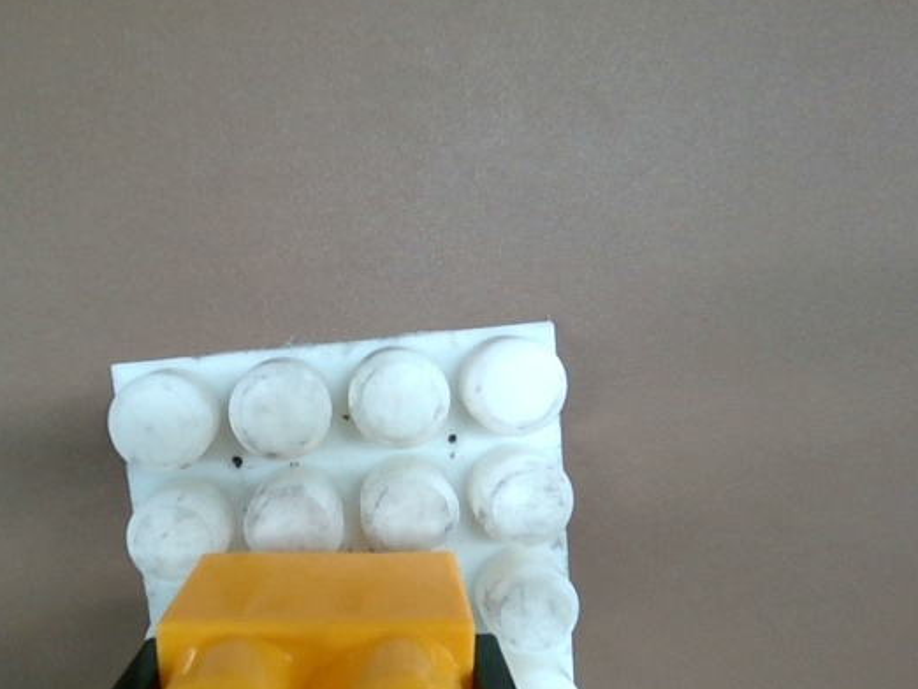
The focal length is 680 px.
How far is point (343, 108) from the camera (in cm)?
19.1
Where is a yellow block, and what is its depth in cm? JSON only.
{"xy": [299, 658], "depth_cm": 13.3}
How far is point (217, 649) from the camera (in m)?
0.130
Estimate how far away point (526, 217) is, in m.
0.197
